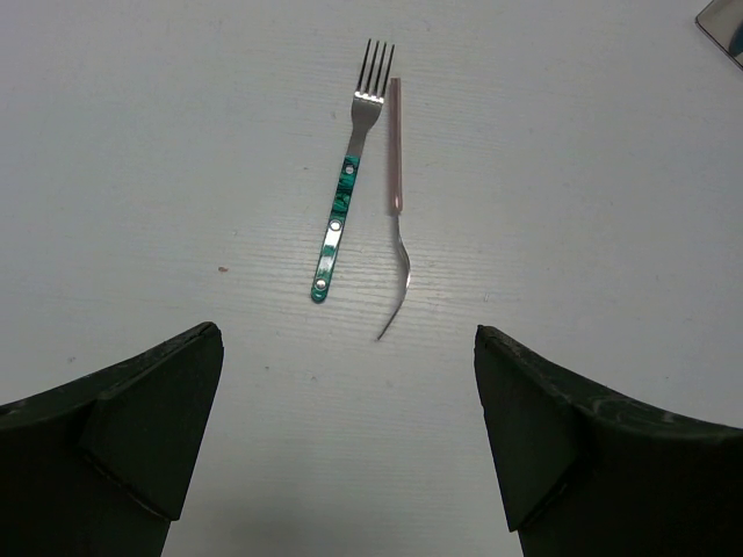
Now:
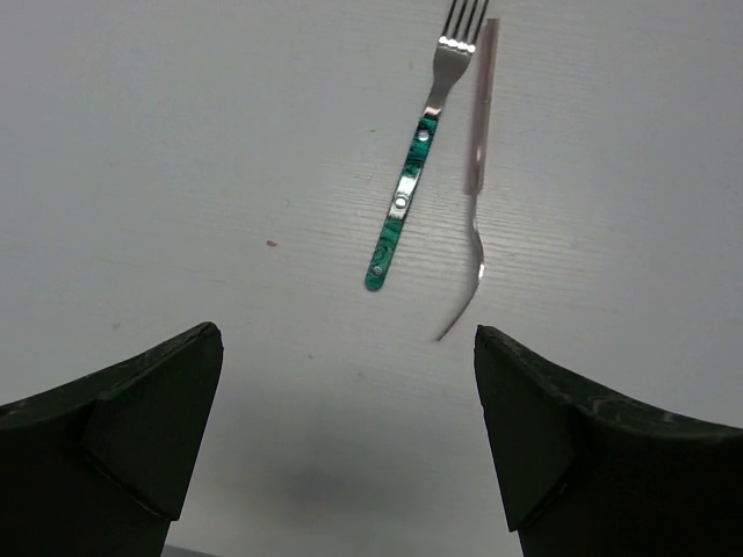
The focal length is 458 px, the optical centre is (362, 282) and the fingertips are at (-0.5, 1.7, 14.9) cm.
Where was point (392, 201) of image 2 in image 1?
[328, 225]
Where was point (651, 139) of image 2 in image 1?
[526, 166]
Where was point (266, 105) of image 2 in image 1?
[210, 151]
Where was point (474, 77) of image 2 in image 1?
[385, 123]
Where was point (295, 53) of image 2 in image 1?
[233, 108]
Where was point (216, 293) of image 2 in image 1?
[172, 318]
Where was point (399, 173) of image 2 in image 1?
[332, 202]
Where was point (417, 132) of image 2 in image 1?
[344, 168]
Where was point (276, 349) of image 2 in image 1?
[234, 364]
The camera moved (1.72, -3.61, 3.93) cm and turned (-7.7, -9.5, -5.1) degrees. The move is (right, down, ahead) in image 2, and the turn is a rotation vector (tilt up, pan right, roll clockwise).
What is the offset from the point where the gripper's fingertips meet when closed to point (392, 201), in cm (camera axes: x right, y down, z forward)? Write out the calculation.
In image 1: (328, 225)
Lens distortion: small
With the camera's turn undone = (328, 225) rotated by (7.7, 9.5, 5.1) degrees = (412, 161)
Parallax in y = 161 - 201 = -40 px
Pixels from centre = 161 - 282 = -121 px
Depth = (focal length * move down - pixels from centre * move ahead) / parallax = (458 * (-3.61) - (-121) * 3.93) / (-40) = (-1653.38 - (-475.53)) / (-40) = -1177.85 / (-40) = 29.4 cm
Right of the camera = (x - centre x) * depth / focal length = (392 - 362) * 29.4 / 458 = 1.9 cm
Down from the camera = (y - centre y) * depth / focal length = (201 - 282) * 29.4 / 458 = -5.2 cm
Offset = (right, down, depth) - fingertips = (1.9, -5.2, 29.4) - (-0.5, 1.7, 14.9) = (2.4, -6.9, 14.5) cm
Is that point where the fingertips would close? no
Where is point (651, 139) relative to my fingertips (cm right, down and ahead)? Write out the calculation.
In image 1: (526, 166)
Lens distortion: small
With the camera's turn undone = (526, 166) rotated by (7.7, 9.5, 5.1) degrees = (642, 106)
Parallax in y = 106 - 139 = -33 px
Pixels from centre = 106 - 282 = -176 px
Depth = (focal length * move down - pixels from centre * move ahead) / parallax = (458 * (-3.61) - (-176) * 3.93) / (-33) = (-1653.38 - (-691.68)) / (-33) = -961.7 / (-33) = 29.1 cm
Right of the camera: about 18.7 cm
Down from the camera: about -9.2 cm
Offset = (right, down, depth) - fingertips = (18.7, -9.2, 29.1) - (-0.5, 1.7, 14.9) = (19.2, -10.9, 14.2) cm
Is that point where the fingertips would close? no
